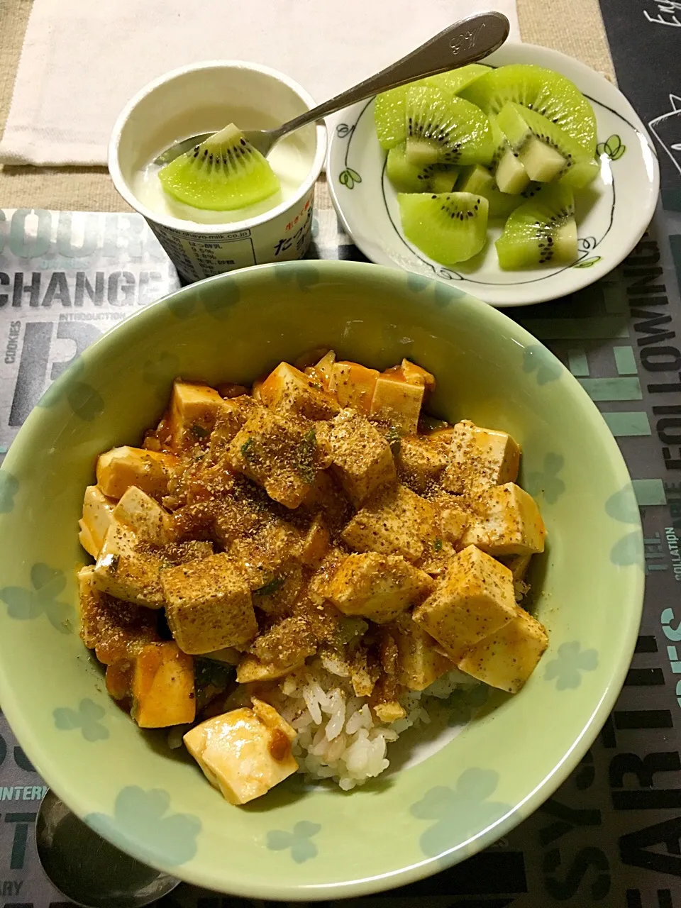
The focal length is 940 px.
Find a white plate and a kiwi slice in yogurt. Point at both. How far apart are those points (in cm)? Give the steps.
White plate: at (485, 281), depth ≈ 34.5 cm
Kiwi slice in yogurt: at (220, 174), depth ≈ 31.0 cm
Offset across the image ≈ 9.7 cm
Depth offset = 34.5 − 31.0 = 3.5 cm
Straight-line distance = √(offset across the image² + depth offset²) = √(9.7² + 3.5²) = 10.3 cm
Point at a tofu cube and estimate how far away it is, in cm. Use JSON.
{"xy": [467, 602], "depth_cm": 23.9}
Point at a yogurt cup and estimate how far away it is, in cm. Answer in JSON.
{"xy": [205, 114], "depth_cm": 32.6}
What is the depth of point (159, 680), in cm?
24.7
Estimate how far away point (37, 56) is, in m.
0.390
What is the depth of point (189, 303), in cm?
26.7
